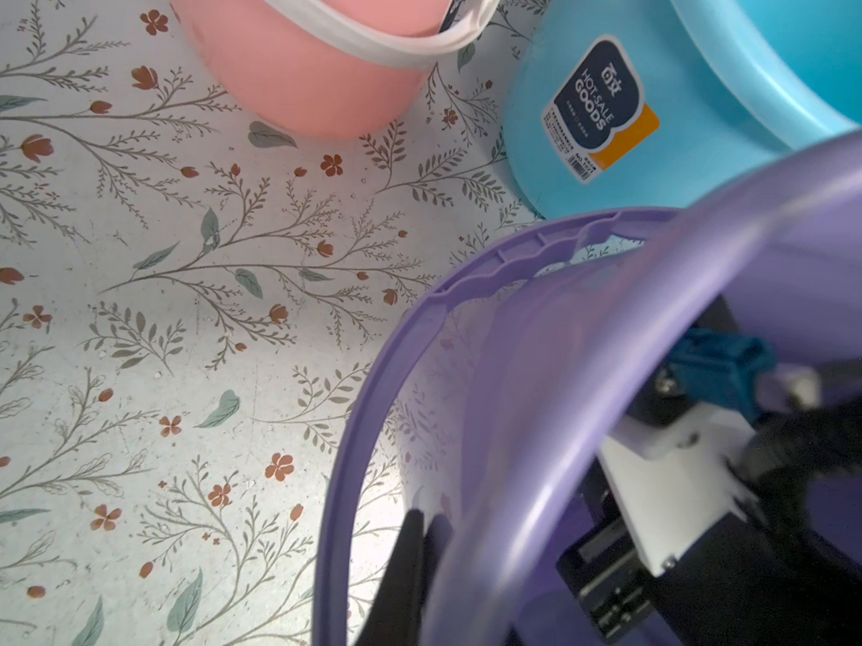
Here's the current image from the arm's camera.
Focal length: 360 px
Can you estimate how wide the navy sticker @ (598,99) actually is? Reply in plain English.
About 4.4 centimetres, judging by the image.

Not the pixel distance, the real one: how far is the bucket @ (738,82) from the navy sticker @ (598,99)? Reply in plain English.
approx 6.8 centimetres

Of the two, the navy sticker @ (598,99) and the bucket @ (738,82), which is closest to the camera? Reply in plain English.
The bucket, it seems.

